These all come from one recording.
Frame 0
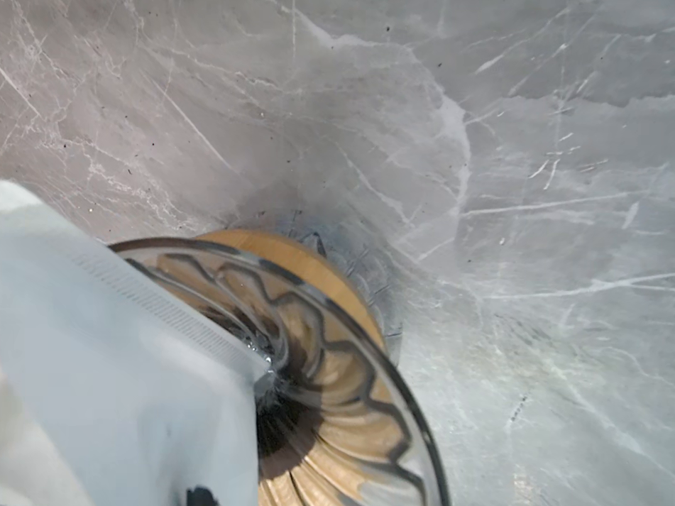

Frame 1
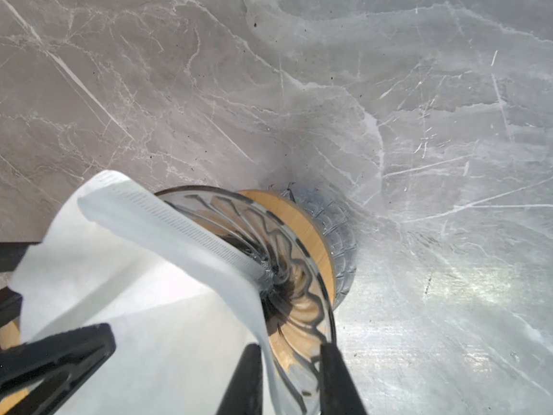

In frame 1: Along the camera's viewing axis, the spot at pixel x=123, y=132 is 328 millimetres out.
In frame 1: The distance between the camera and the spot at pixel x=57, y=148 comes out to 351 millimetres.
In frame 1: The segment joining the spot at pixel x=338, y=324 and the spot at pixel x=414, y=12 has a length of 255 millimetres.
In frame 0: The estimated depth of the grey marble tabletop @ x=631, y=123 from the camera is 250 millimetres.
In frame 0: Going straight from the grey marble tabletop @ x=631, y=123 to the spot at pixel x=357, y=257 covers 124 millimetres.
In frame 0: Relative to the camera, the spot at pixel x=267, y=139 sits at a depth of 253 millimetres.
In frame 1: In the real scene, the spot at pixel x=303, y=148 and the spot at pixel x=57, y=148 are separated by 262 millimetres, point to point.
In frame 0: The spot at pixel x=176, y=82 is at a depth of 249 millimetres.
